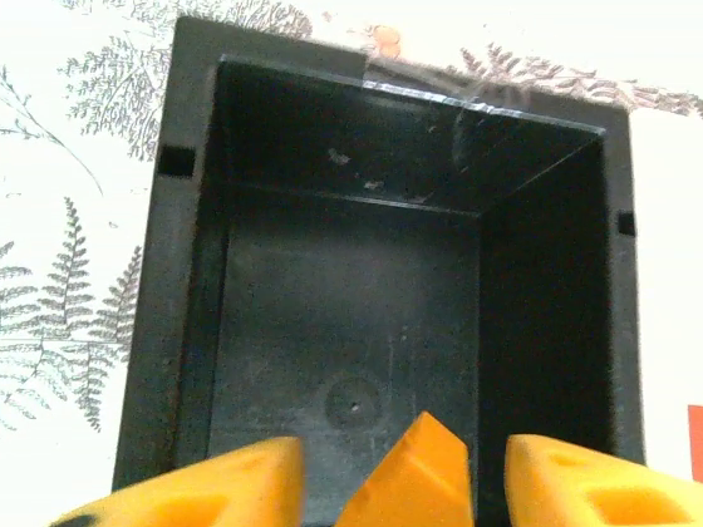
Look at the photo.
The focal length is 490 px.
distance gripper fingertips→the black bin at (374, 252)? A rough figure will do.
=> 11 centimeters
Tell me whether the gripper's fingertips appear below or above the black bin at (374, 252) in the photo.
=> below
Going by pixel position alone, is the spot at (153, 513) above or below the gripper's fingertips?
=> below
